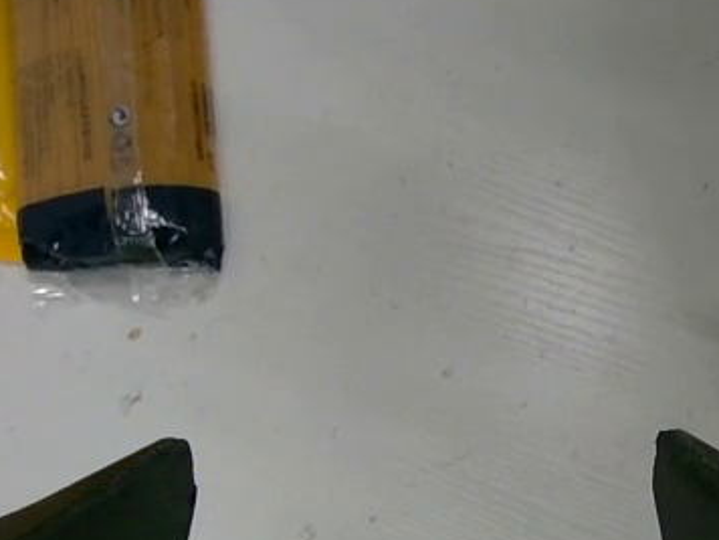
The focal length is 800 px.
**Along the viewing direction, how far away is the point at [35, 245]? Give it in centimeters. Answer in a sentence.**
The distance from the camera to the point at [35, 245] is 33.2 centimeters.

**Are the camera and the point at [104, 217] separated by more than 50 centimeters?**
No.

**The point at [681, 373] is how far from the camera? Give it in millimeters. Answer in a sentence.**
Looking through the camera, the point at [681, 373] is about 299 millimeters away.

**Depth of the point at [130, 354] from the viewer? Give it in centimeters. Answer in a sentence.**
The camera is separated from the point at [130, 354] by 33.5 centimeters.

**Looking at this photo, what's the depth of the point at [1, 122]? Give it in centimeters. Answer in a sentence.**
The distance from the camera to the point at [1, 122] is 35.1 centimeters.

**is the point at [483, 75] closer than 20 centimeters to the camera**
No.

